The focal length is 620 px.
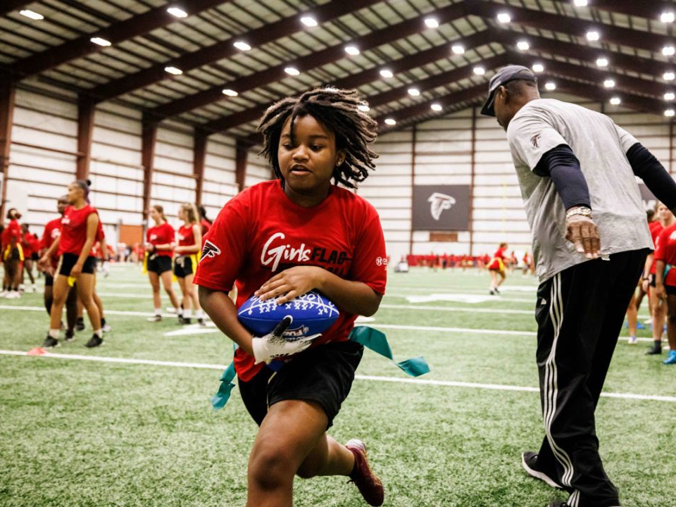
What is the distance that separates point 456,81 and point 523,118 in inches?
1429

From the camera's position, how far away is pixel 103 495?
10.2 feet

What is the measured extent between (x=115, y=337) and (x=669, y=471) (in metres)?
7.21

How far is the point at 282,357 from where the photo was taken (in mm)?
2154

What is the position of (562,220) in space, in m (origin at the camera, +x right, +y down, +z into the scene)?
(1.03, -0.15, 2.78)

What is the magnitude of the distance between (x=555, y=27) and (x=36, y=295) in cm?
2189

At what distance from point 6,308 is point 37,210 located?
68.0ft

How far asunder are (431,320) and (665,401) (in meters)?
6.08

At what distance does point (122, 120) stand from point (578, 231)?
115ft

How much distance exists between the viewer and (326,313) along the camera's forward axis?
6.76 ft

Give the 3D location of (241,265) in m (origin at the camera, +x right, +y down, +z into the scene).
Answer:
(-0.35, 0.04, 2.29)

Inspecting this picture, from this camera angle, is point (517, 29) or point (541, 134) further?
point (517, 29)

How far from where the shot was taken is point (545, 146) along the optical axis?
2.65m

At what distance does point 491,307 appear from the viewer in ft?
45.0

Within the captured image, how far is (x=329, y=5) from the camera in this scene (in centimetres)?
2460

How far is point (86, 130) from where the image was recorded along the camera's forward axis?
104 ft

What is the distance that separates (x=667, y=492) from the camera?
3112mm

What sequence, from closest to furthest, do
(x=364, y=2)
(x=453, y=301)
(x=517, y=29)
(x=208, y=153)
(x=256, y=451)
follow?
(x=256, y=451)
(x=453, y=301)
(x=364, y=2)
(x=517, y=29)
(x=208, y=153)

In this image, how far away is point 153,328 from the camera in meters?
9.69

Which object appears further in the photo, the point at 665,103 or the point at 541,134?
the point at 665,103

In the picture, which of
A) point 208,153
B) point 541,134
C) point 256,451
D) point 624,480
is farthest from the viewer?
point 208,153

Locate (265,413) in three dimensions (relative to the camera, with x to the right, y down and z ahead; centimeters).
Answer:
(-28, 63, 242)

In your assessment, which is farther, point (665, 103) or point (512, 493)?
point (665, 103)
